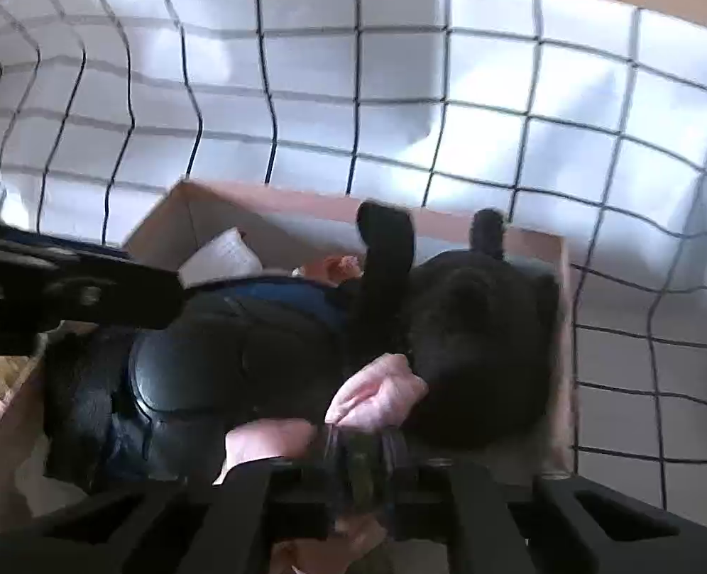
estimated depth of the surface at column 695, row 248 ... 9.3 inches
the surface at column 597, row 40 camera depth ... 8.1 inches
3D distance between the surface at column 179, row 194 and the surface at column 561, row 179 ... 7.6 inches
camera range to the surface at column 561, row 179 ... 9.9 inches
